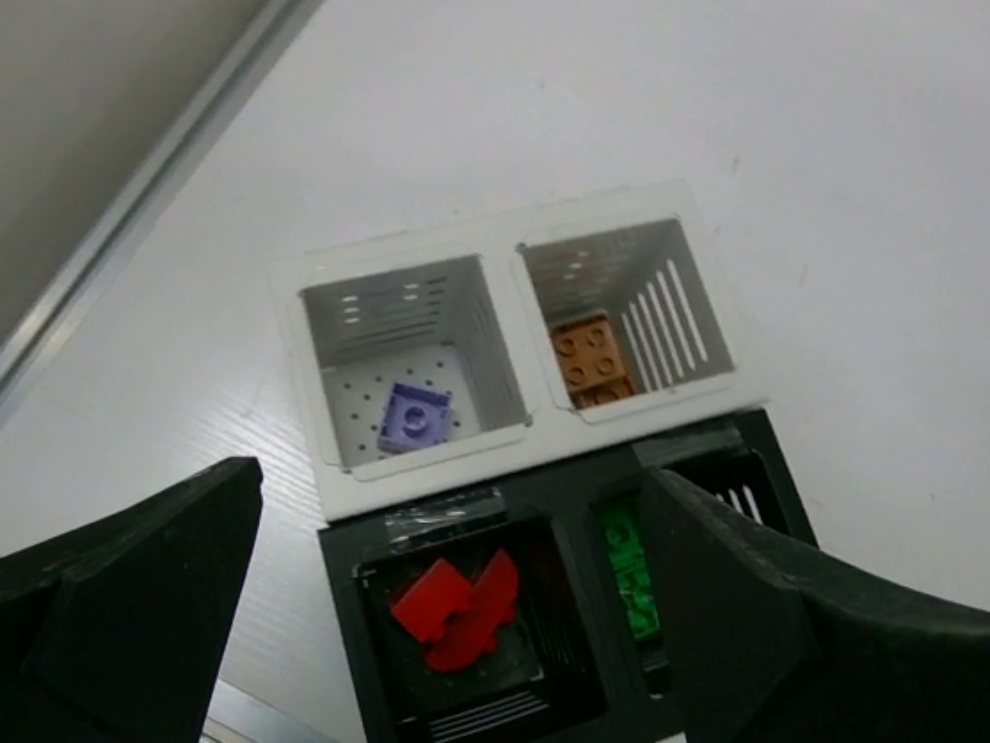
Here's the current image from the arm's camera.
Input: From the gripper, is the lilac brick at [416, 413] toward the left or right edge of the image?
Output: left
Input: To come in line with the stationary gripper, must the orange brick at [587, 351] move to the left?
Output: Yes
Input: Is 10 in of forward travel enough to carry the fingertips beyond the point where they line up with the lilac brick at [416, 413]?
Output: Yes
